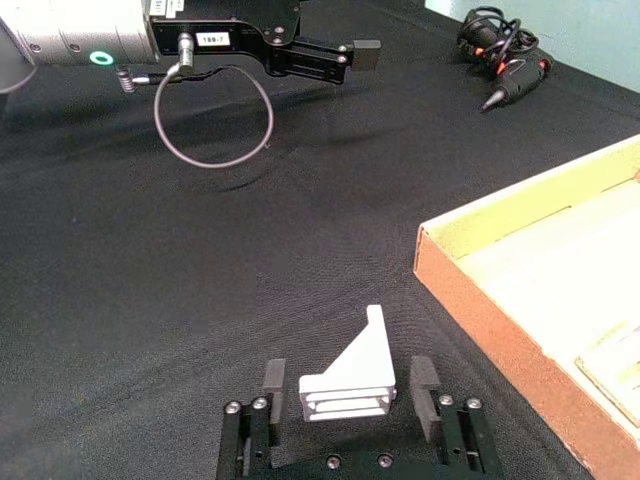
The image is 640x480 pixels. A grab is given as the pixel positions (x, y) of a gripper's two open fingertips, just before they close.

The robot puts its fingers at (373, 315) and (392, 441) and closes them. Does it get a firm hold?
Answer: Yes

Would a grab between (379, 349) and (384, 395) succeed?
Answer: No

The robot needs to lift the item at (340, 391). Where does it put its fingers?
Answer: [[351, 320], [379, 439]]

